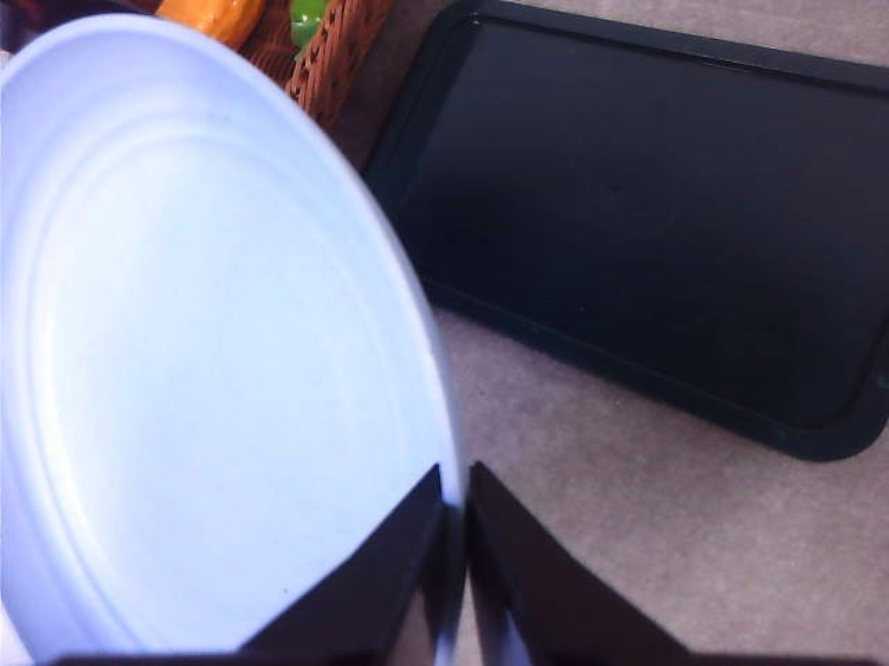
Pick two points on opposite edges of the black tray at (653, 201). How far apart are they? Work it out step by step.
Actual size ≈ 16.5 cm
Edges: (612, 375), (672, 33)
Size in the image = √((672 − 612)² + (375 − 33)²) = 347 px
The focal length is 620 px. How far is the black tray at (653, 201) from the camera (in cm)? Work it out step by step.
Distance = focal length × actual size ÷ size in the image = 620 × 16.5 ÷ 347 = 29.5 cm
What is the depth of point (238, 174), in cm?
14.6
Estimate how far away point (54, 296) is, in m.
0.19
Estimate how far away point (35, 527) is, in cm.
19.2
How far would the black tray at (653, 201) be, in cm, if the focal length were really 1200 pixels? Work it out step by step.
Distance = focal length × actual size ÷ size in the image = 1200 × 16.5 ÷ 347 = 57.1 cm
